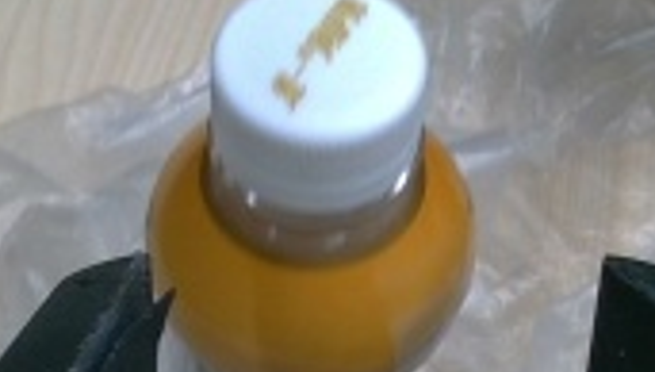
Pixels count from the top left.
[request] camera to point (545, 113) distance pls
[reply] 32 cm
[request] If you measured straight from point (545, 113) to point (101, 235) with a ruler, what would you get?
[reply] 18 cm
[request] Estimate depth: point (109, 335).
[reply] 8 cm
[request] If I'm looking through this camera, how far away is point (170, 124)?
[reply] 28 cm
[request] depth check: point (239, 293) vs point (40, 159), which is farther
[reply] Point (40, 159)
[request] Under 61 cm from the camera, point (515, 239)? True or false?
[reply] True
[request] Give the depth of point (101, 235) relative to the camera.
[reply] 22 cm
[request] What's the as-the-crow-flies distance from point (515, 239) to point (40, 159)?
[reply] 16 cm
